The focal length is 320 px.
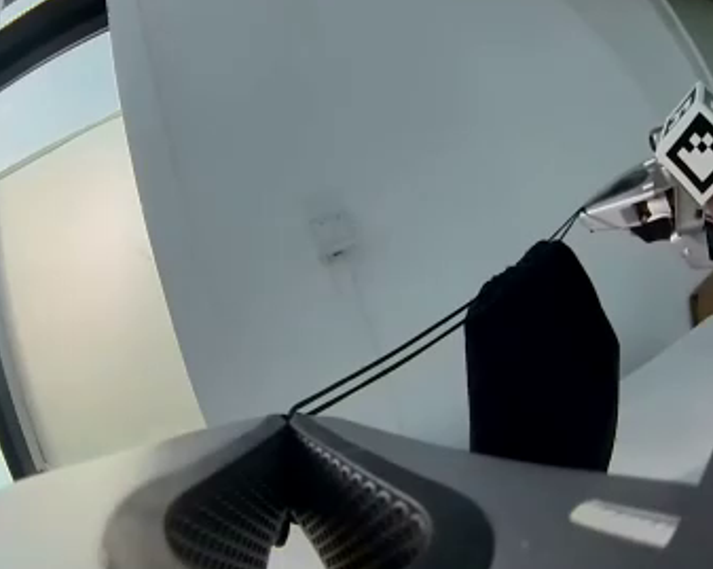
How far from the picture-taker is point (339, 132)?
674 mm

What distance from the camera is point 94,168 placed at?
0.87m

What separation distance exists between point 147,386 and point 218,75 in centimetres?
98.9

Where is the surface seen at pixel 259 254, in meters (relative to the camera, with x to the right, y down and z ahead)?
(-0.200, -0.061, 0.636)

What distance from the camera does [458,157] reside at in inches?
28.35

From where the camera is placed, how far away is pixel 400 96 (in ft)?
2.30

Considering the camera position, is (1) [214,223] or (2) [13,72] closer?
(1) [214,223]

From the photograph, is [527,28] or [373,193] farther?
[527,28]

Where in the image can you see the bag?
(538, 366)

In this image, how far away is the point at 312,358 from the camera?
2.143 ft

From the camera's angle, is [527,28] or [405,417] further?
[527,28]

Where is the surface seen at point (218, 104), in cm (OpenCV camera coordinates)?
(-30.4, -42.0, 62.1)

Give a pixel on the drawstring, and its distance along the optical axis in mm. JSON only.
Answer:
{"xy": [409, 350], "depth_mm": 689}

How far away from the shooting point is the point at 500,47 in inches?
29.66

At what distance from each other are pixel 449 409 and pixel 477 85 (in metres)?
0.78

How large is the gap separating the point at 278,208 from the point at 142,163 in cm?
33.1

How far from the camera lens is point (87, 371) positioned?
875 mm

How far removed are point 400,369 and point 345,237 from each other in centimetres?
30.1

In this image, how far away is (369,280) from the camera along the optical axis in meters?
0.68
